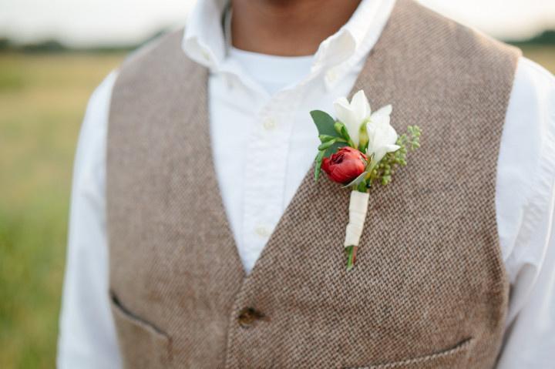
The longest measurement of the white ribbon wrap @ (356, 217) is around 4.5 cm.
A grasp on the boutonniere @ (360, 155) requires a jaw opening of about 7.2 cm.
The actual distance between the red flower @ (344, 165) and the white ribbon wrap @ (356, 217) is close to 5.8 cm.
